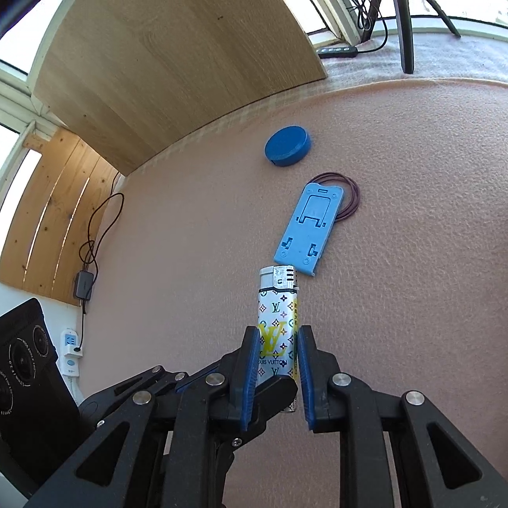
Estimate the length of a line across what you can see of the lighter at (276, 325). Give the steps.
Actual span ≈ 2.1 cm
Edge pixels: (258, 325), (297, 325)
Apparent span = 297 - 258 = 39 px
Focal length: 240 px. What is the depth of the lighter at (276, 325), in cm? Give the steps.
Depth = focal length · actual span / apparent span = 240 · 2.1 / 39 = 12.9 cm
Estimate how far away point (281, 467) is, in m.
0.15
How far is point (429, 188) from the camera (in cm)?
15.2
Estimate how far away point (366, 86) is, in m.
0.21
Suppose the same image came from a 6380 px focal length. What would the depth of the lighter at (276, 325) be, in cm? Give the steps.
Depth = focal length · actual span / apparent span = 6380 · 2.1 / 39 = 343.5 cm
